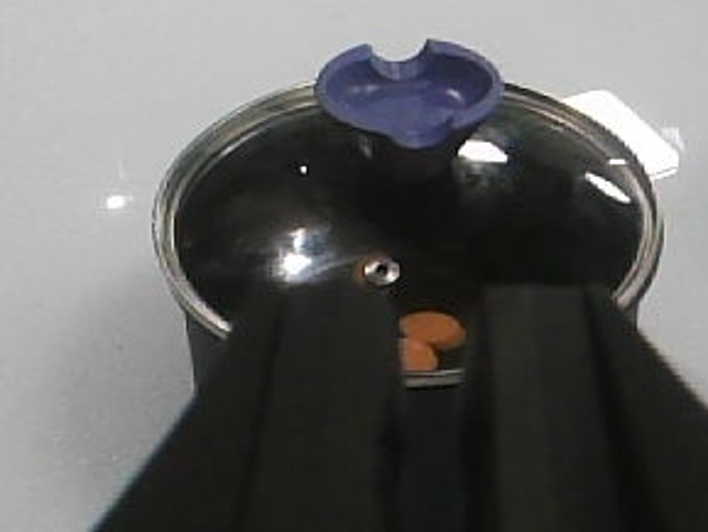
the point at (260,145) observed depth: 44.6 centimetres
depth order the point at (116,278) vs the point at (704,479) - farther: the point at (116,278)
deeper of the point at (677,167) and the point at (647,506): the point at (677,167)
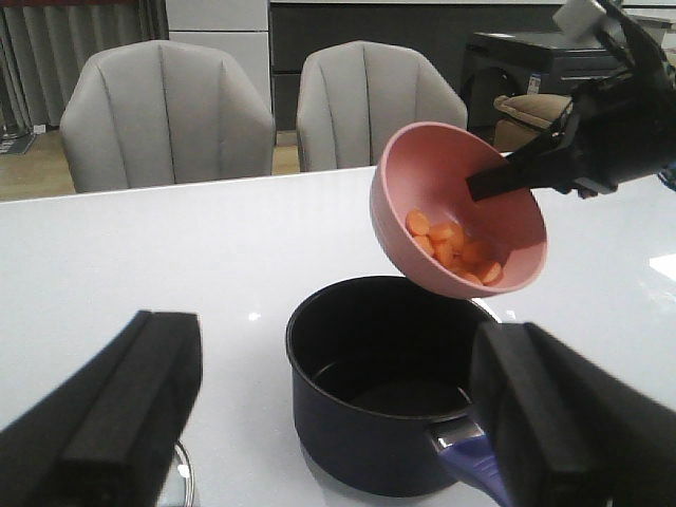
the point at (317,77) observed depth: 128.3 centimetres
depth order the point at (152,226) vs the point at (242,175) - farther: the point at (242,175)
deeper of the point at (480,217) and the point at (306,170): the point at (306,170)
